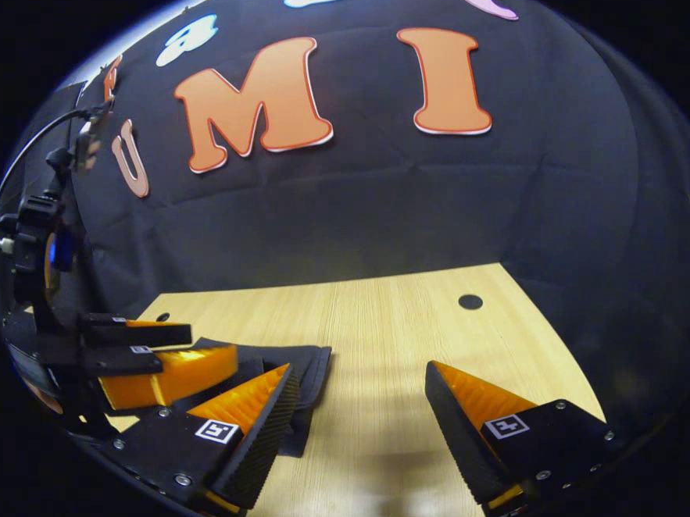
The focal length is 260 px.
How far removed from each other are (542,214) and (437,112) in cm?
37.2

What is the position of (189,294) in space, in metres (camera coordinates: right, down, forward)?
(-0.545, 0.141, 0.750)

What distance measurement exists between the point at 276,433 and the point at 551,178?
2.206 ft

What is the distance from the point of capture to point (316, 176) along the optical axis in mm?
498

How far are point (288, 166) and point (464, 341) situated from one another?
0.525 m

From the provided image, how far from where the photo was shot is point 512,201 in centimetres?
47.4

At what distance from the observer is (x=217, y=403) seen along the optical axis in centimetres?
9.5

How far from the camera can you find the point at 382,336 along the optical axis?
459 mm

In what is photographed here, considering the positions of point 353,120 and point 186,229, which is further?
point 186,229

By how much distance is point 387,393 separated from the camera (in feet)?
1.088

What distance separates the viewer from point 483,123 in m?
0.373

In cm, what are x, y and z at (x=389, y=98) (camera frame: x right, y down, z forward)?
(8.0, -34.4, 37.8)

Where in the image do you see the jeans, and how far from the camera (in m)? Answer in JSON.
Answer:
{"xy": [314, 365], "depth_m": 0.386}

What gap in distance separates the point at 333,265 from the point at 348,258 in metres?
0.048

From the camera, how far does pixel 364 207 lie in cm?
53.5

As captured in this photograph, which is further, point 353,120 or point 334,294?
point 334,294

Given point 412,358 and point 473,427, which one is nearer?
point 473,427

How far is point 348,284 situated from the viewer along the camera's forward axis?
659 millimetres
